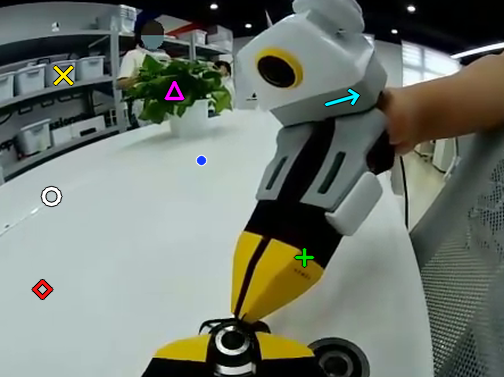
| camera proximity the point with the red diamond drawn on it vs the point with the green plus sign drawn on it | point with the green plus sign drawn on it |
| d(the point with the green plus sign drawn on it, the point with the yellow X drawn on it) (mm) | 2348 |
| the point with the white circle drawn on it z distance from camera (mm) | 371 |
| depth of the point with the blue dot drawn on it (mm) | 503 |
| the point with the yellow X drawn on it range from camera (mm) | 1430 |
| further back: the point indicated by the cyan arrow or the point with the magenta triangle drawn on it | point with the magenta triangle drawn on it |
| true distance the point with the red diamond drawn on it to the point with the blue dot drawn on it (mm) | 396 |
